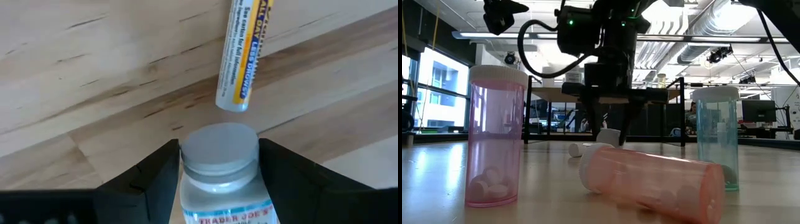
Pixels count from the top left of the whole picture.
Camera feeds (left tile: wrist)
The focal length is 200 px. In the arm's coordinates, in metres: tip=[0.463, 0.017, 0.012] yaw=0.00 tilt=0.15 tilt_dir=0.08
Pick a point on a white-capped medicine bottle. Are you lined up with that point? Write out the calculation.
White-capped medicine bottle: at (219, 152)
Going straight down, the gripper lands at: (222, 146)
Error right in the image ≈ -0.006 m
Error up in the image ≈ 0.005 m, after correcting for the viewing angle (in raw pixels, the point is below the landing spot)
Image right, in the arm's axes = (cos(yaw), sin(yaw)) = (cos(0.00), sin(0.00)) = (1.000, 0.000)
Image up, in the arm's axes = (-sin(yaw), cos(yaw)) = (0.000, 1.000)
Move = error right × image right + error up × image up = -0.006 × (1.000, 0.000) + 0.005 × (0.000, 1.000) = (-0.006, 0.005) m
Goal = tip + move = (0.463, 0.017) + (-0.006, 0.005) = (0.457, 0.022) m
Length of the move = √((-0.006)² + 0.005²) = 0.008 m
Lined up (within 0.02 m)? 0.008 < 0.02, so yes
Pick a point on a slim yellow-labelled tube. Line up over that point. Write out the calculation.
Slim yellow-labelled tube: at (242, 56)
Going straight down, the gripper lands at: (222, 146)
Error right in the image ≈ 0.006 m
Error up in the image ≈ 0.047 m
Image right, in the arm's axes = (cos(yaw), sin(yaw)) = (cos(0.00), sin(0.00)) = (1.000, 0.000)
Image up, in the arm's axes = (-sin(yaw), cos(yaw)) = (0.000, 1.000)
Move = error right × image right + error up × image up = 0.006 × (1.000, 0.000) + 0.047 × (0.000, 1.000) = (0.006, 0.047) m
Goal = tip + move = (0.463, 0.017) + (0.006, 0.047) = (0.469, 0.064) m
Length of the move = √(0.006² + 0.047²) = 0.047 m
Lined up before moving (within 0.02 m)? 0.047 ≥ 0.02, so no
